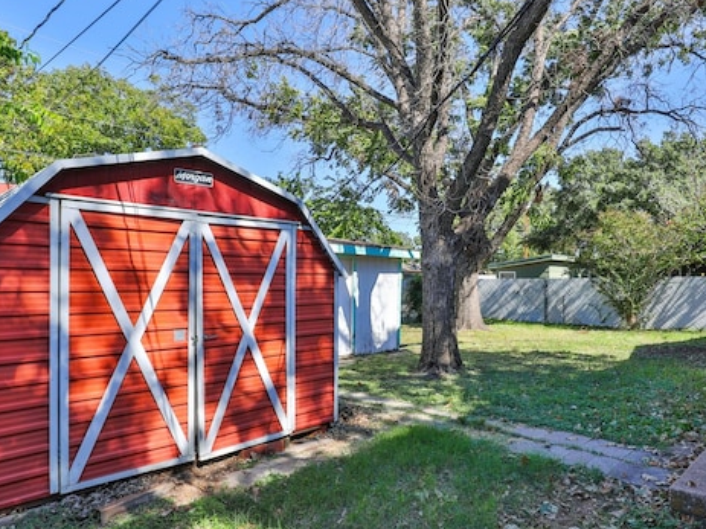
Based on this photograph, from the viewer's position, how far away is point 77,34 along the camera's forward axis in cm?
642

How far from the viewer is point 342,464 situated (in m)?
4.27

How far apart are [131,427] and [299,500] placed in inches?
57.2

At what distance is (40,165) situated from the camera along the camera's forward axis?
1310 cm

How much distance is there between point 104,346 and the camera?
3900 millimetres

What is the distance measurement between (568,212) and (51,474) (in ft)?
74.6

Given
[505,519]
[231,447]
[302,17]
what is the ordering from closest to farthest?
[505,519], [231,447], [302,17]

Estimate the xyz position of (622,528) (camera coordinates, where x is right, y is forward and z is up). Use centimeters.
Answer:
(165, 286, -161)

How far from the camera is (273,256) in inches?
196

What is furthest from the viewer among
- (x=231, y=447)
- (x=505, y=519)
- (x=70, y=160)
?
(x=231, y=447)

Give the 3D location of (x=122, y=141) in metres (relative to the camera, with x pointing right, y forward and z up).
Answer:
(-7.57, 17.79, 4.10)

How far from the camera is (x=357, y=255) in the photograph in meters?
10.6

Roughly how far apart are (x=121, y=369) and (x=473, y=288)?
12.8 meters

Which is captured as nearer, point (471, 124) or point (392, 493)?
point (392, 493)

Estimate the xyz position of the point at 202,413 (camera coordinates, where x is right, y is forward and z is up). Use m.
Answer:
(-1.26, 4.39, -1.27)

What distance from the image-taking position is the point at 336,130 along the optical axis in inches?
373

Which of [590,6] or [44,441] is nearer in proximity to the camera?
[44,441]

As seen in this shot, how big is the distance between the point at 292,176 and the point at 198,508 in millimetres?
7269

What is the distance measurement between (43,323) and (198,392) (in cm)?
128

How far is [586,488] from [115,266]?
389 cm

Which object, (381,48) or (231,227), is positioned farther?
(381,48)

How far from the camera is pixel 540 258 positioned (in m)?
21.5

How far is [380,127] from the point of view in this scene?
825cm
